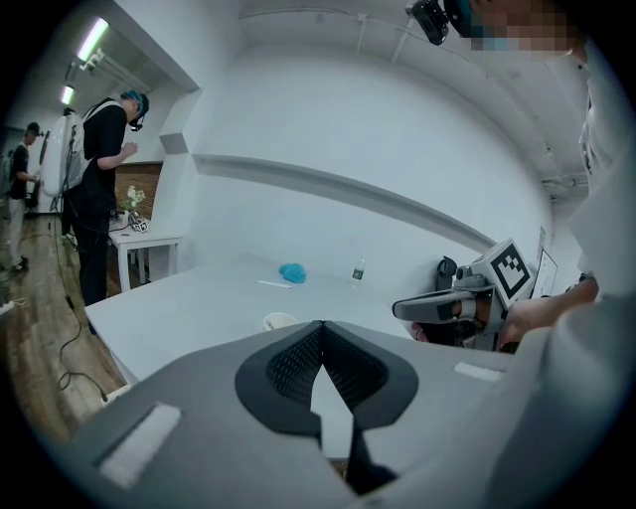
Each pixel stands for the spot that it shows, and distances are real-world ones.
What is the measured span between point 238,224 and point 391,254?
1337 millimetres

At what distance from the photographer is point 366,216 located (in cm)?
116.0

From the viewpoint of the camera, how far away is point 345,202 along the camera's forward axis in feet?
3.781

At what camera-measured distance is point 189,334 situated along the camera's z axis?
10.26 inches

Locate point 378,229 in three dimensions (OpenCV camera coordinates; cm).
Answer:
(47.4, -19.1, 117.0)

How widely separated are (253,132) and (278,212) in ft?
2.286

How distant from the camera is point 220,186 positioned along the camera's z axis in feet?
3.807

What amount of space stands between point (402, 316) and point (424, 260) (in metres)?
1.310

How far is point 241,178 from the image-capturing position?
3.766ft

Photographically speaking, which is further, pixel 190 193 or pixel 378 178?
pixel 190 193

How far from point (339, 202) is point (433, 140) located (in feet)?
3.324

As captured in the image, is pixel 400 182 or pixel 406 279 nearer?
pixel 400 182

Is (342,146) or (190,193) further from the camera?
(190,193)

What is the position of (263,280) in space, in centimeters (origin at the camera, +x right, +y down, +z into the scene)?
(-27.5, 13.9, 70.0)

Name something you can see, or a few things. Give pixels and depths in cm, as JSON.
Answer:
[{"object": "cup", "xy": [279, 321], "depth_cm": 34.3}]

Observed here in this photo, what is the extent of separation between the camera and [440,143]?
91.4 cm

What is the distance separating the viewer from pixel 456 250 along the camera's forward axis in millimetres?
1167

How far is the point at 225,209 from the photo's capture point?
1186mm
